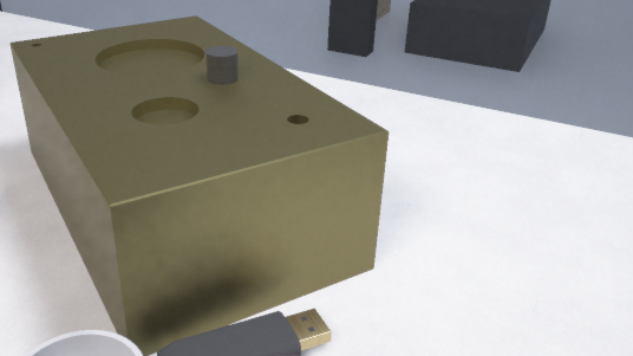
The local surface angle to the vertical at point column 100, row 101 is 90°.
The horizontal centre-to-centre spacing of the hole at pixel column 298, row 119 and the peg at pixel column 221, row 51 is 4.8 centimetres.
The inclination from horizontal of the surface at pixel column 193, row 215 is 90°.
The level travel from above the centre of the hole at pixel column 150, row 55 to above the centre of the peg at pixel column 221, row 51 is 4.4 centimetres.
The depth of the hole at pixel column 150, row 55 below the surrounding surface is 0.5 centimetres.
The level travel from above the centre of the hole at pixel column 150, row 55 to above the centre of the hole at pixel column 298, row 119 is 9.1 centimetres.
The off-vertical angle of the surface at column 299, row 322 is 89°.
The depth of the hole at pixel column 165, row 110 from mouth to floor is 0.5 centimetres.
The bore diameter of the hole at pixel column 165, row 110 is 2.4 centimetres.
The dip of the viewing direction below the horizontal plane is 30°.
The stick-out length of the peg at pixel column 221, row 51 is 1.2 centimetres.
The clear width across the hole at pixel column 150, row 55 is 4.8 centimetres.
